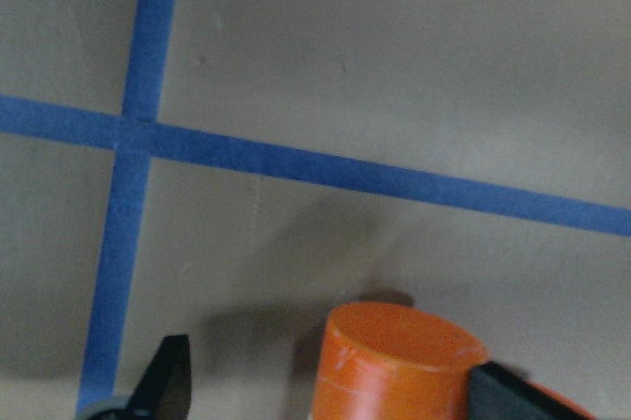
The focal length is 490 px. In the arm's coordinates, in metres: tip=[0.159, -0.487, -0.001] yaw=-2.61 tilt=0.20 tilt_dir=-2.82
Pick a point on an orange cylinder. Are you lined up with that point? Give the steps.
Orange cylinder: at (396, 362)
Spot straight below the gripper: (333, 343)
Offset right in the image ≈ 0.007 m
Offset up in the image ≈ 0.013 m (as if seen from straight overhead; perspective puts the point's pixel below the landing spot)
Image right, in the arm's axes = (cos(yaw), sin(yaw)) = (cos(-2.61), sin(-2.61)) = (-0.862, -0.507)
Image up, in the arm's axes = (-sin(yaw), cos(yaw)) = (0.507, -0.862)
Move = offset right · image right + offset up · image up = 0.007 · (-0.862, -0.507) + 0.013 · (0.507, -0.862) = (0.001, -0.015) m
New position = tip + move = (0.159, -0.487) + (0.001, -0.015) = (0.160, -0.502) m
Distance to move = √(0.001² + (-0.015)²) = 0.015 m
Lined up (within 0.02 m)? 0.015 < 0.02, so yes
